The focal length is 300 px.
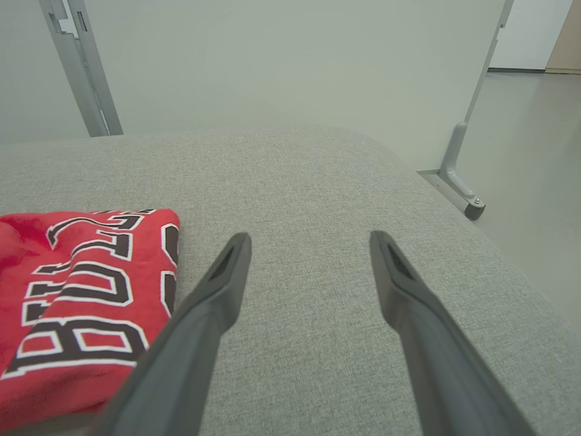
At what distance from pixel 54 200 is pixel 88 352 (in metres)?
0.216

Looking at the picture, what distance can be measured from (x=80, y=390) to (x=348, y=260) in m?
0.189

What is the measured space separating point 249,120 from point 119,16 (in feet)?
1.106

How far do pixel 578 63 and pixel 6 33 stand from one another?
195.19 inches

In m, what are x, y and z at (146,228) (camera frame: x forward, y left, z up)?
(0.217, 0.104, -0.008)

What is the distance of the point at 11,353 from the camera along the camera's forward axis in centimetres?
14.3

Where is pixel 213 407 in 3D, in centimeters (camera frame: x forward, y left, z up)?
(16.4, 4.2, -10.5)

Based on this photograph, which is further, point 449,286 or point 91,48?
point 91,48

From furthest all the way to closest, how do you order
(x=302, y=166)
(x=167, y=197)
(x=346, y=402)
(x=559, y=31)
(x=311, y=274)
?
(x=559, y=31) > (x=302, y=166) > (x=167, y=197) > (x=311, y=274) > (x=346, y=402)

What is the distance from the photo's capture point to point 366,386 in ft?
0.588

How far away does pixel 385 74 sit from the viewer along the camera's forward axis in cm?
80.0

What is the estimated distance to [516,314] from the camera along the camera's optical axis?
0.222 metres

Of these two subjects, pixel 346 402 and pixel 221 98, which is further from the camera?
pixel 221 98

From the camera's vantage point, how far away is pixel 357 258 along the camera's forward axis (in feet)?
0.825

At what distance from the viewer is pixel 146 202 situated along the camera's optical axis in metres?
0.290

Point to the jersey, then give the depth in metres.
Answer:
(32, 303), 0.159 metres

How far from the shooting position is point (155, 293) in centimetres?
17.6

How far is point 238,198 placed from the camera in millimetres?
304
